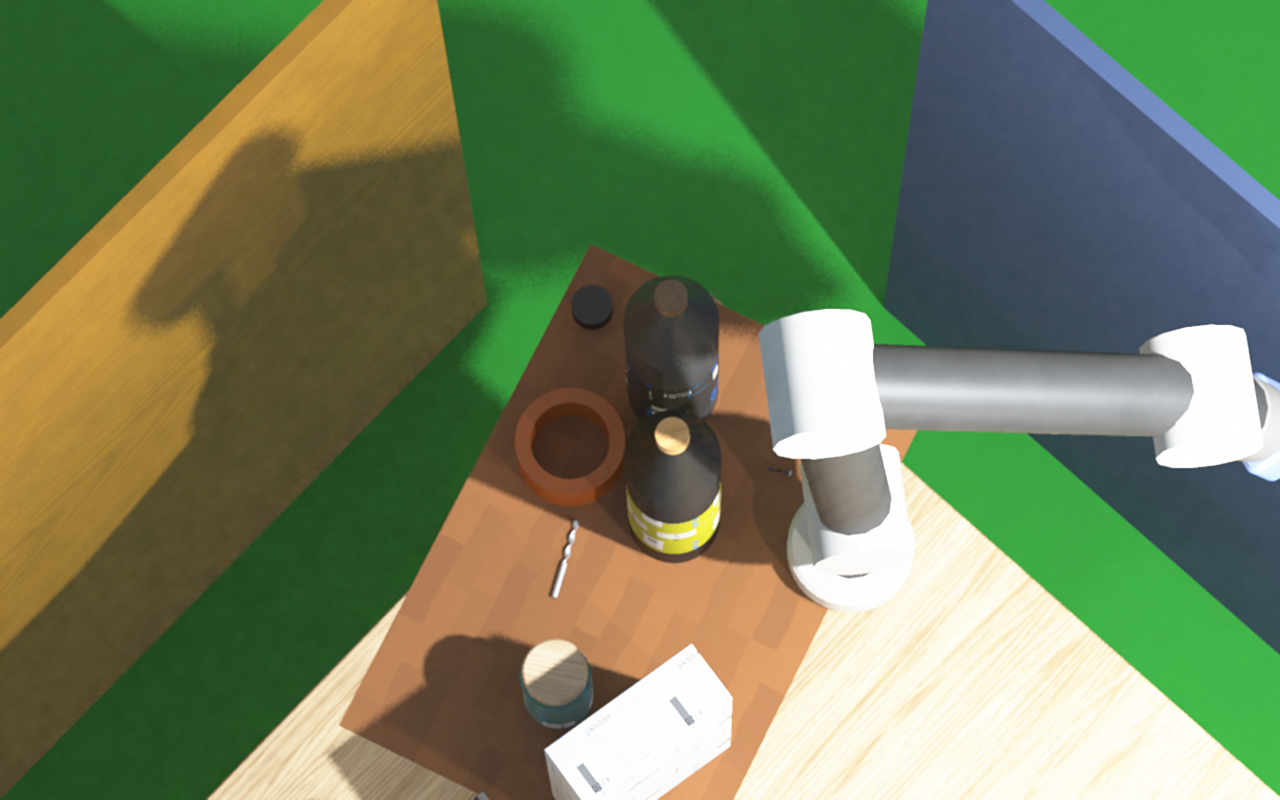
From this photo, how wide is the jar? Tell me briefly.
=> For the jar, the width is 6 cm.
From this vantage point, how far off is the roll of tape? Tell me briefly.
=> The roll of tape is at a depth of 402 cm.
